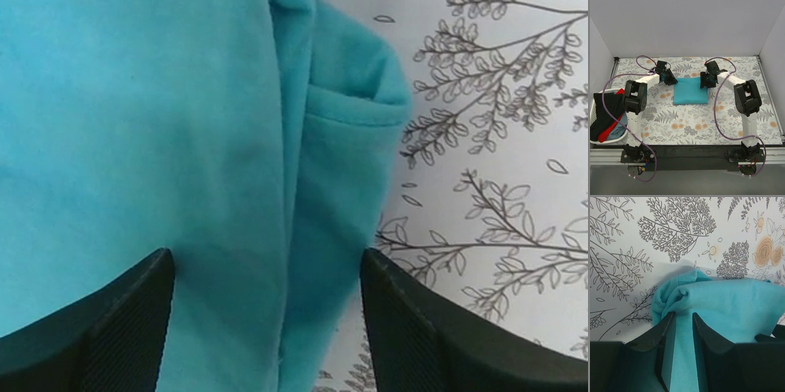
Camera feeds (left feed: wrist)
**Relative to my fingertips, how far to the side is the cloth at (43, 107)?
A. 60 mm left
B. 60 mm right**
A

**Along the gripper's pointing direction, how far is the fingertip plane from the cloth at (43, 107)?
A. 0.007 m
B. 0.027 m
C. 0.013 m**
B

